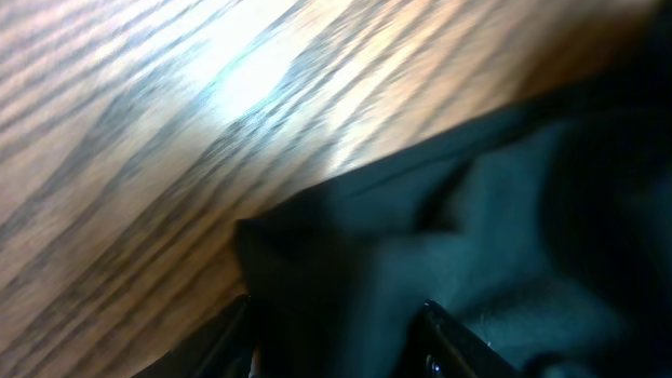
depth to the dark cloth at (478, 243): 115 mm.
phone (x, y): Phone not visible.
